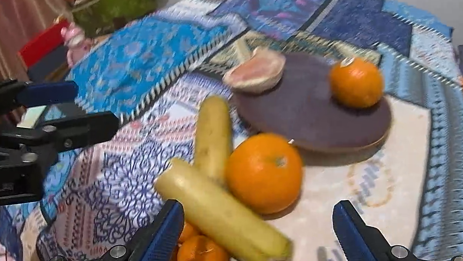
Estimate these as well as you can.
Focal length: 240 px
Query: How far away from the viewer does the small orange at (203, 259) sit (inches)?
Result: ~5.6 in
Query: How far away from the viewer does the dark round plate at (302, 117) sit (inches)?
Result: ~10.1 in
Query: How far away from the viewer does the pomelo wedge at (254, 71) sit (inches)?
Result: ~10.3 in
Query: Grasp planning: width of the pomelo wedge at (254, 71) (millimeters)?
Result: ~46 mm
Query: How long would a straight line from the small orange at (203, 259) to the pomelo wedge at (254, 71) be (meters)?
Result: ~0.204 m
